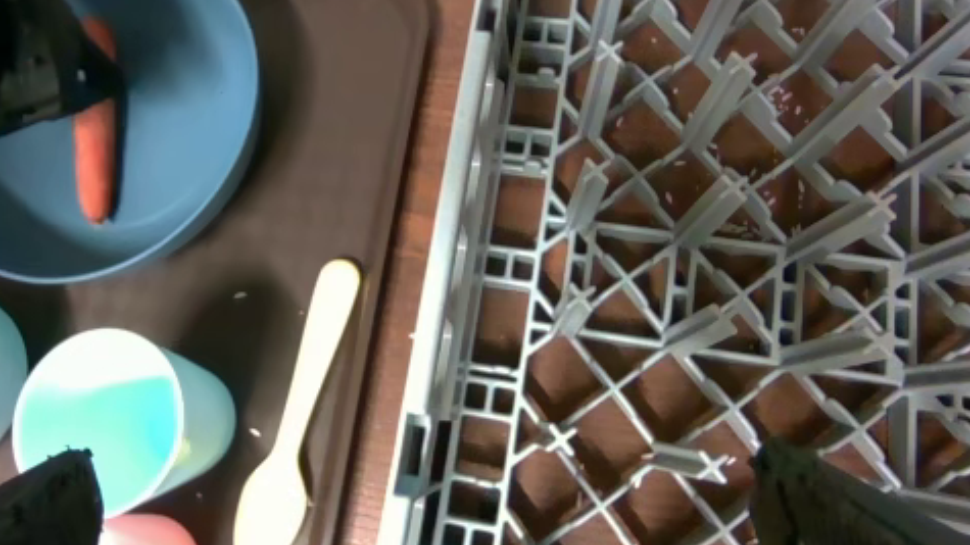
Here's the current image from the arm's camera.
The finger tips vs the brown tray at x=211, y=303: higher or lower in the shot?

The finger tips are lower in the shot.

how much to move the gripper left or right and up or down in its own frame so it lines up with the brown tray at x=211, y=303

It's 4.5 inches to the left and 4.0 inches down in the gripper's frame.

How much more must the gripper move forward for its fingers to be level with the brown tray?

Around 9.9 inches to go.

